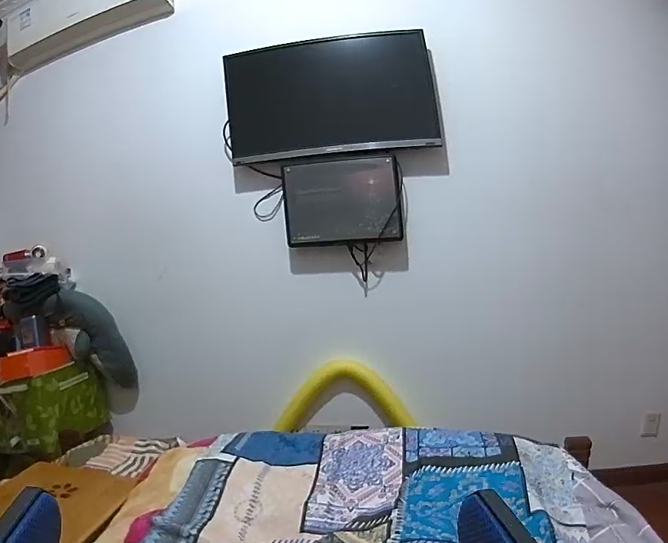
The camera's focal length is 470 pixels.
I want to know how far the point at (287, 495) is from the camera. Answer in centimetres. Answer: 77.9 centimetres
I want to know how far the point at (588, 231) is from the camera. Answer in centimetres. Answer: 155.6 centimetres
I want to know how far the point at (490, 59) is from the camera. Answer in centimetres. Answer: 156.9 centimetres
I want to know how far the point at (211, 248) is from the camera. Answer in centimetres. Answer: 174.2 centimetres
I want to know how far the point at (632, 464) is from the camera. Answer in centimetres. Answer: 156.0 centimetres
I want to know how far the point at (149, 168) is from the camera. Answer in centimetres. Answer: 176.2 centimetres
